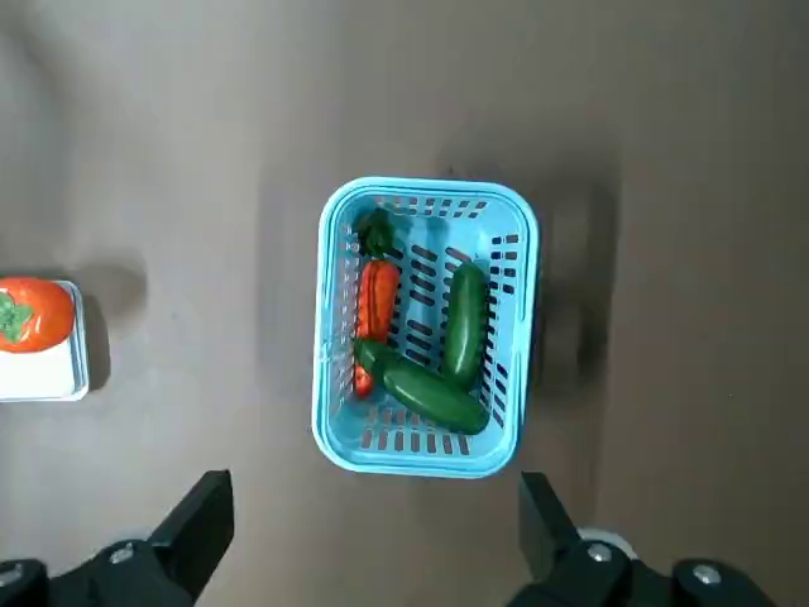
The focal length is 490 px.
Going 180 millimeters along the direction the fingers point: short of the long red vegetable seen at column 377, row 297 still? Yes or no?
Yes.
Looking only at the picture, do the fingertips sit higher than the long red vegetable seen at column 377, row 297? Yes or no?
No.
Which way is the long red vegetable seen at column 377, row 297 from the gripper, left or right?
Left.
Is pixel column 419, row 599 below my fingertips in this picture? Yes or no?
Yes.
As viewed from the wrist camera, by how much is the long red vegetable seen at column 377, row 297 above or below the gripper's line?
17 millimeters up.
